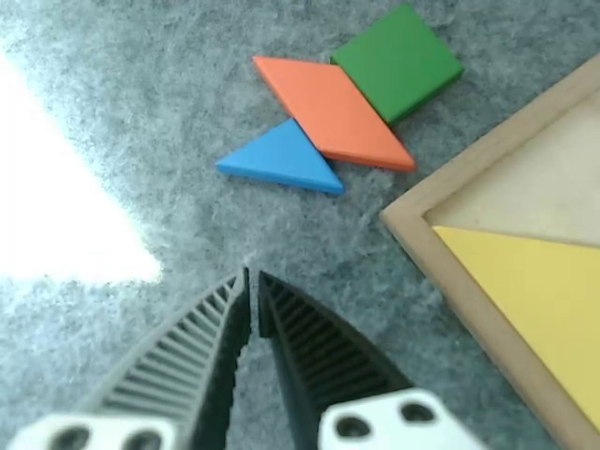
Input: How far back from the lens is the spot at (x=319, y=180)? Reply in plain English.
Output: It's roughly 13.7 cm from the lens.
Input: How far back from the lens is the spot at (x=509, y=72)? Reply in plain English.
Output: It's roughly 15.1 cm from the lens.
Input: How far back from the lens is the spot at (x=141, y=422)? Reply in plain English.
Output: It's roughly 7.1 cm from the lens.
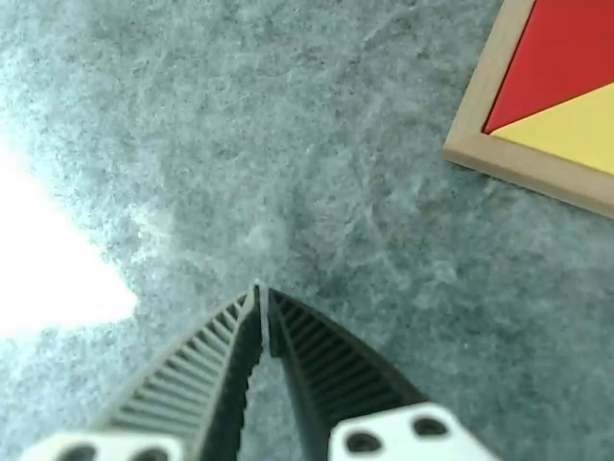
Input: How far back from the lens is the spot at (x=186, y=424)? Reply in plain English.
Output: It's roughly 8.0 cm from the lens.
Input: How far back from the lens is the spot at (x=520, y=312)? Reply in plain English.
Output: It's roughly 13.1 cm from the lens.
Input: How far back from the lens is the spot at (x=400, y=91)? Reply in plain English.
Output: It's roughly 15.0 cm from the lens.
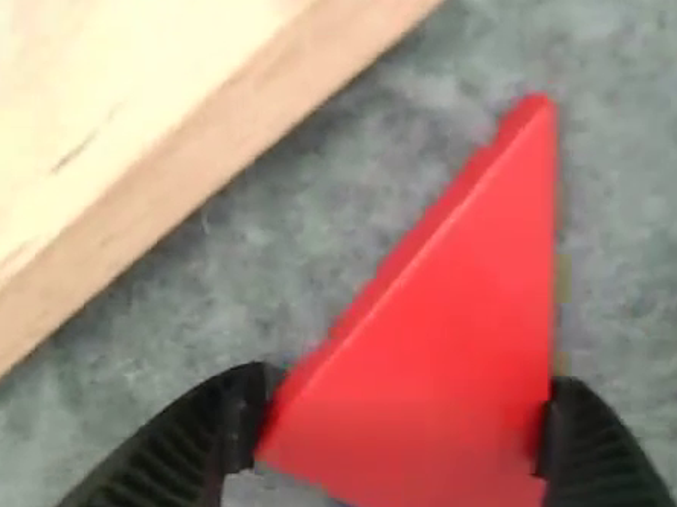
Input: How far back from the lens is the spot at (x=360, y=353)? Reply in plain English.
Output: It's roughly 11.0 cm from the lens.
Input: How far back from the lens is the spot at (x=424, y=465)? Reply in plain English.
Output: It's roughly 11.9 cm from the lens.
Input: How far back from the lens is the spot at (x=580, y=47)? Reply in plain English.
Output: It's roughly 10.2 cm from the lens.
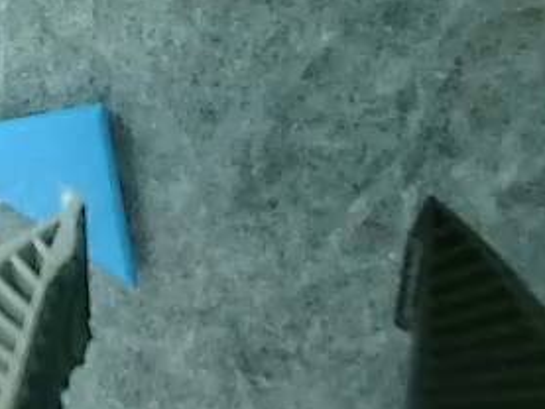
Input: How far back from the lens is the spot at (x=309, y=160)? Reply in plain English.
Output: It's roughly 16.1 cm from the lens.
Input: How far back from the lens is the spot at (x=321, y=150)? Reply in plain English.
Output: It's roughly 16.1 cm from the lens.
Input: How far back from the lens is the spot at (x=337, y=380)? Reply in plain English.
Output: It's roughly 16.8 cm from the lens.
